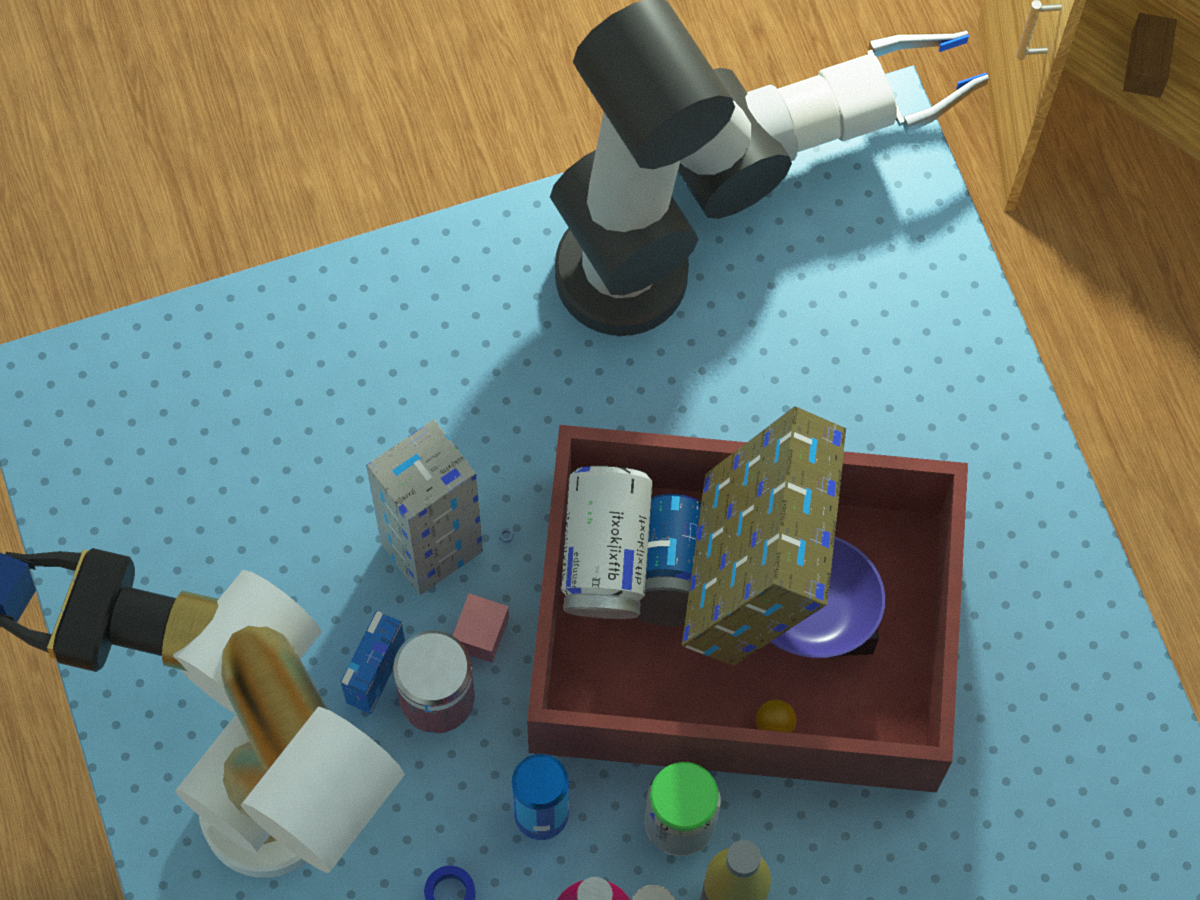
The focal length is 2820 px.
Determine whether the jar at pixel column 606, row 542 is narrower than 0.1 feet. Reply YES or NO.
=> NO
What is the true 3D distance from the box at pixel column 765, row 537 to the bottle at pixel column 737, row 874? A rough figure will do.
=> I'd say 1 foot.
